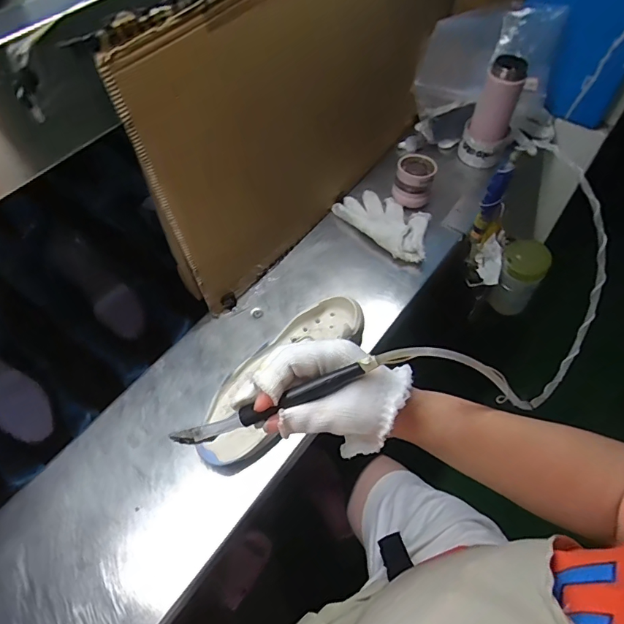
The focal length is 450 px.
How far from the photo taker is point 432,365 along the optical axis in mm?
725

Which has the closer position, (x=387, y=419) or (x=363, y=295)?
(x=387, y=419)

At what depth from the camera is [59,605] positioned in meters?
0.486

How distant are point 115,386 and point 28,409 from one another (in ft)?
0.387

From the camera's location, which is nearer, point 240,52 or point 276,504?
point 240,52

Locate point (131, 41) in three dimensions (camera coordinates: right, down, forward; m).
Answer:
(-0.150, -0.225, 0.372)

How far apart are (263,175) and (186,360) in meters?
0.354

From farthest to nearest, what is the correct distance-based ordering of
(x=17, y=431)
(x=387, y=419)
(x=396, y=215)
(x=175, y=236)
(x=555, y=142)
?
(x=555, y=142), (x=396, y=215), (x=17, y=431), (x=175, y=236), (x=387, y=419)

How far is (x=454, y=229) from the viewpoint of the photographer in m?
0.793

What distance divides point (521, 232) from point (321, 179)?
70.2cm

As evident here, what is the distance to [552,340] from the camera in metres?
0.871

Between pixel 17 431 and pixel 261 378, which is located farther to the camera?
pixel 17 431

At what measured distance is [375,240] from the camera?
758 millimetres

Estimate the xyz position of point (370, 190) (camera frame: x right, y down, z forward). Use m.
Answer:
(0.111, -0.229, 0.844)

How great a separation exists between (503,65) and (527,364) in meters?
0.587

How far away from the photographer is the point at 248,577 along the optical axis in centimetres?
106.4

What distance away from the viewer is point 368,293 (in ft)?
2.415

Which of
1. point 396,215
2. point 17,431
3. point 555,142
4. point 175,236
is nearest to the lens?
point 175,236

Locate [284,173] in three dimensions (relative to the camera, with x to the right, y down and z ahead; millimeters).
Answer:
(-48, -243, 786)

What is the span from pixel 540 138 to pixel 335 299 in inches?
26.06

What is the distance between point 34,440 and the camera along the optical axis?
0.629 m

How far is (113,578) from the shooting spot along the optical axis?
49.9cm
